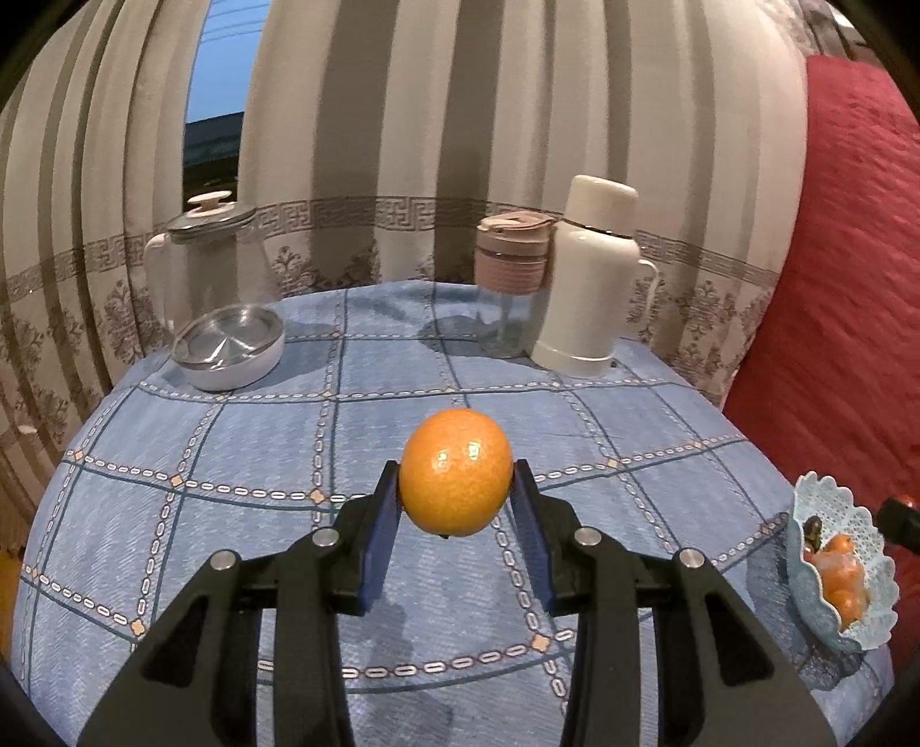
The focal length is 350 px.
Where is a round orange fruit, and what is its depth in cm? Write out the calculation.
Pixel: (455, 468)
Edges: (401, 459), (510, 486)
Apparent span = √((510 - 401)² + (486 - 459)²) = 112 px
True span ≈ 3.5 cm
Depth = focal length · true span / apparent span = 350 · 3.5 / 112 = 10.9 cm
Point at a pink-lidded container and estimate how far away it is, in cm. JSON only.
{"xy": [512, 242], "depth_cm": 36.1}
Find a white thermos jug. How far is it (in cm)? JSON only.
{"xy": [595, 260], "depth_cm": 36.0}
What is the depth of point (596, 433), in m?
0.329
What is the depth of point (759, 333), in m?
0.842
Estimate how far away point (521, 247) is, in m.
0.365
